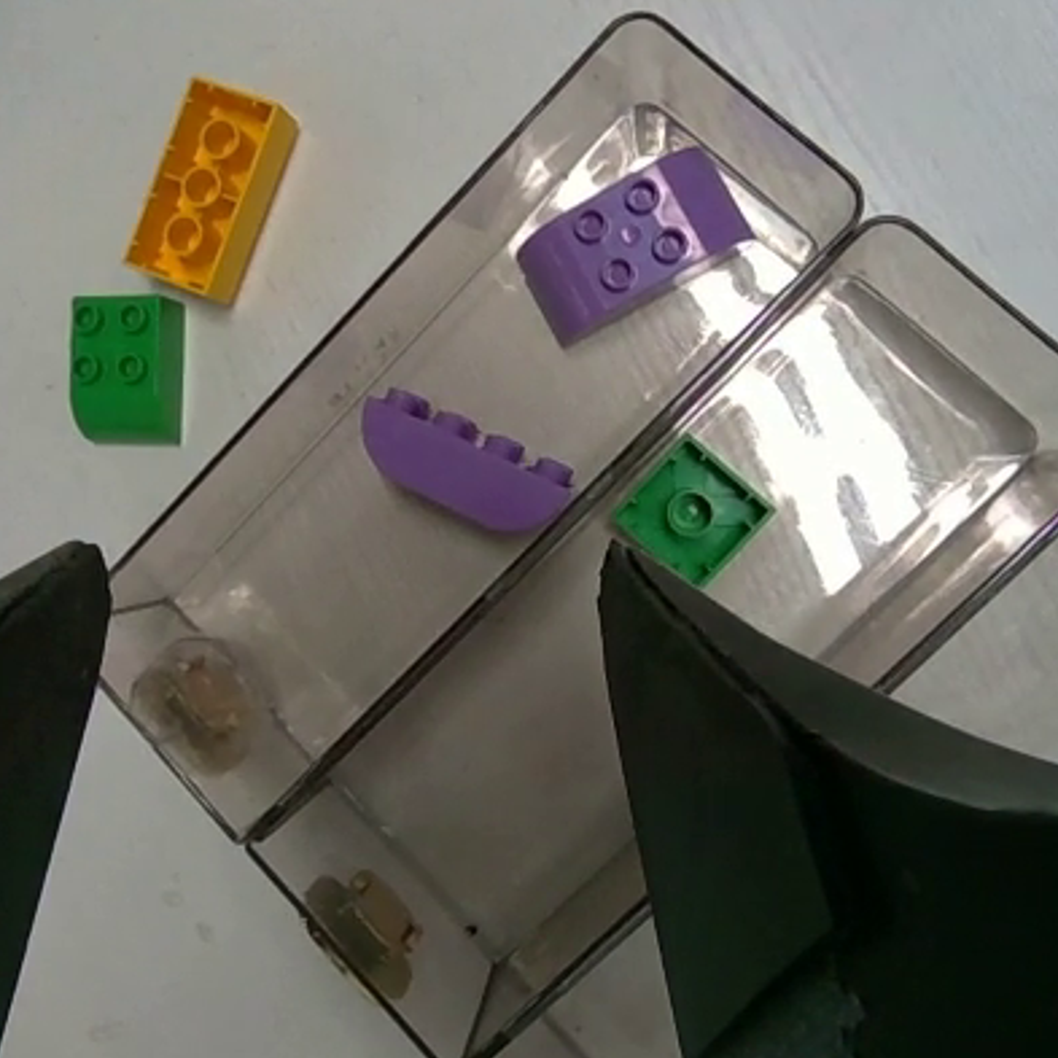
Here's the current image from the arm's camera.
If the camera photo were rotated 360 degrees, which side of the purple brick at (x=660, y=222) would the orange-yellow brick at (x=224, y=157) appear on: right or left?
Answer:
Left.
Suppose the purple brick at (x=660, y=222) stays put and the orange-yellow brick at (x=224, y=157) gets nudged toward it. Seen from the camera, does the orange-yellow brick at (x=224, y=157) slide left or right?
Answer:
Right.
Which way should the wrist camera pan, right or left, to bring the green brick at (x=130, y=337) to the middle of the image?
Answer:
Left.
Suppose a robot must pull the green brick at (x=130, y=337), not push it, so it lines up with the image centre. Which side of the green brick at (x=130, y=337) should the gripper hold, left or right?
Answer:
Right.
